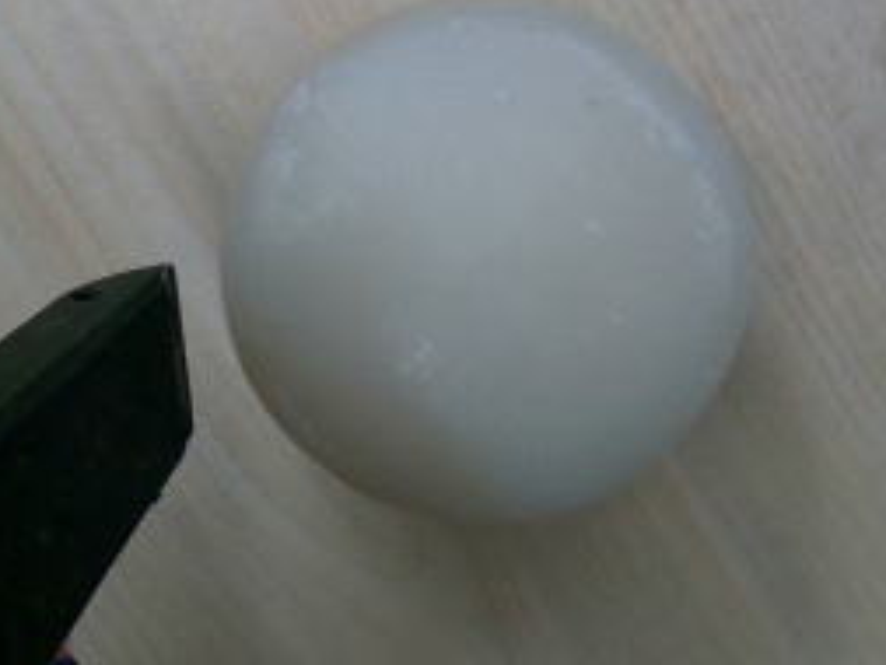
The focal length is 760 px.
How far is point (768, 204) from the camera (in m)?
0.122
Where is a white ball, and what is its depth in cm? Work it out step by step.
Location: (488, 253)
Endpoints: (320, 457), (657, 64)
Size in pixels = sqrt((657 - 320)**2 + (457 - 64)**2) = 518 px
True size ~ 6.1 cm
Depth = focal length * true size / size in pixels = 760 * 6.1 / 518 = 8.9 cm
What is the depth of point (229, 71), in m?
0.117
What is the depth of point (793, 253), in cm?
12.3
